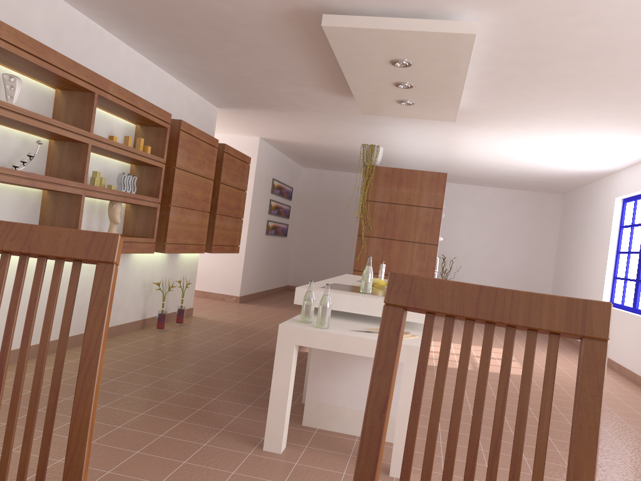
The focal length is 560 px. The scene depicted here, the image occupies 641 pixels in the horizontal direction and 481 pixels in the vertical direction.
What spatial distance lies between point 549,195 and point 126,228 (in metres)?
8.20

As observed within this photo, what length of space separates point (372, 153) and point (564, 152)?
2.37 meters

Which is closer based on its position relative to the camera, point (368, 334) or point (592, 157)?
point (368, 334)

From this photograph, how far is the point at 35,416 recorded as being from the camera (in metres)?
0.97

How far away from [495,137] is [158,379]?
4503mm

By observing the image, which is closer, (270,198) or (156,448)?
(156,448)

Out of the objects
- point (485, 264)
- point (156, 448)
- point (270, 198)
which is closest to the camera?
point (156, 448)

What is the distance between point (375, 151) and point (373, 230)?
0.87 m

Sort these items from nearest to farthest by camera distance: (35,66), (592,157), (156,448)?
(156,448) → (35,66) → (592,157)

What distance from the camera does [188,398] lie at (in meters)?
3.51

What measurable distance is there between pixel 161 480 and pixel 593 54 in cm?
350

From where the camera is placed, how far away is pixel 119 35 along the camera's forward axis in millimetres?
4388

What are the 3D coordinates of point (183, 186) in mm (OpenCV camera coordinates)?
(-1270, -495, 5131)

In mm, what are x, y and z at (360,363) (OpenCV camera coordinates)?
(230, 711, 3209)

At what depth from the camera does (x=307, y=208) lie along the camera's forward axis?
1121cm

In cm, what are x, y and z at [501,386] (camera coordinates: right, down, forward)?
(27, 22, 84)

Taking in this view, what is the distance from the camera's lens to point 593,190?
8.46 metres

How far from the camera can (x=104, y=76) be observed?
436cm

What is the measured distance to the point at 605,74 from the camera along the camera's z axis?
12.8 feet

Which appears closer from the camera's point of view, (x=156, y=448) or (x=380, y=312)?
(x=156, y=448)

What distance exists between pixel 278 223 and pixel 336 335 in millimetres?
7273

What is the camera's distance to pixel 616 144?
592 cm

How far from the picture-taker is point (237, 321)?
261 inches
